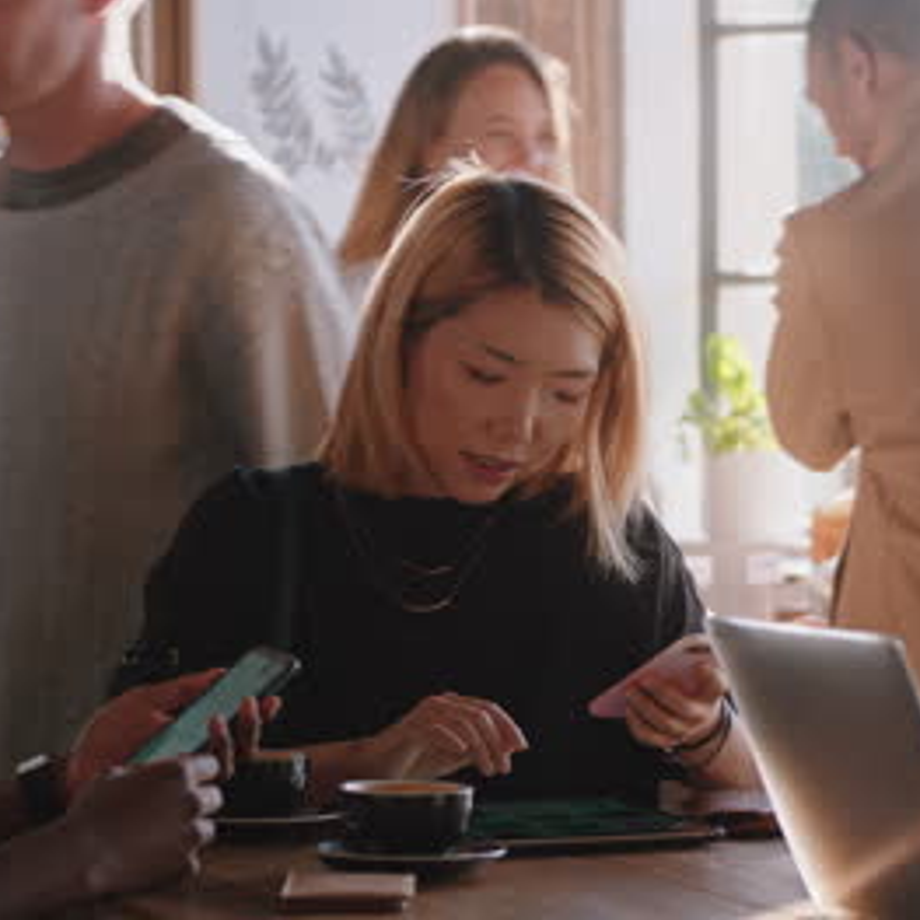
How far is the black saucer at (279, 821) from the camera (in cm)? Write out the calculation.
Edge pixels: (221, 824), (340, 818)
True span ≈ 9.9 cm
Apparent span = sqrt((340 - 221)^2 + (824 - 818)^2) = 119 px
Focal length ≈ 2580 px
Distance from the camera = focal length * true span / apparent span = 2580 * 9.9 / 119 = 214.6 cm
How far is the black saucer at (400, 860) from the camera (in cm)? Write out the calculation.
Edge pixels: (318, 855), (504, 858)
True span ≈ 13.8 cm
Apparent span = sqrt((504 - 318)^2 + (858 - 855)^2) = 186 px
Distance from the camera = focal length * true span / apparent span = 2580 * 13.8 / 186 = 191.4 cm
